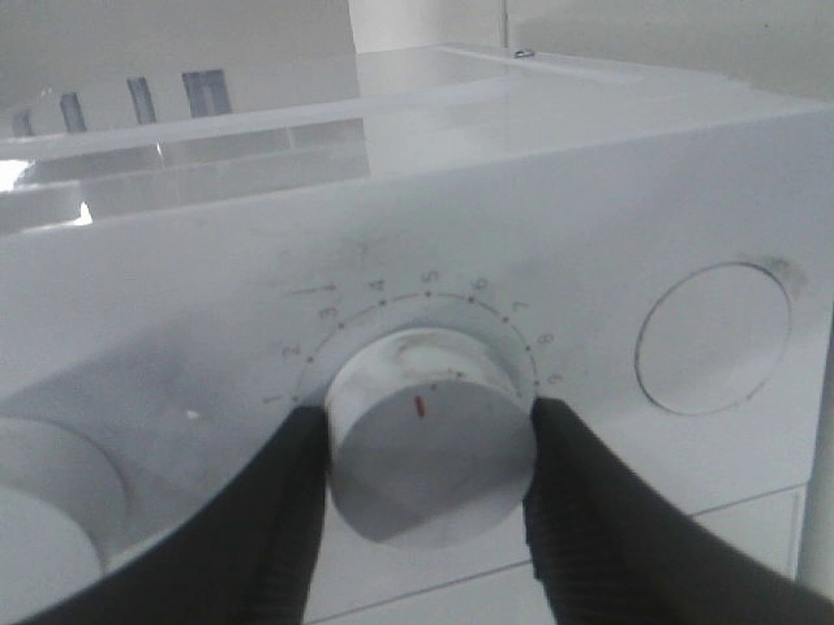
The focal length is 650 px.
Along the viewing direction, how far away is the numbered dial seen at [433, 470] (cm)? 10.7 cm.
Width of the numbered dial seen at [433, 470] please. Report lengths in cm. 3.3 cm.
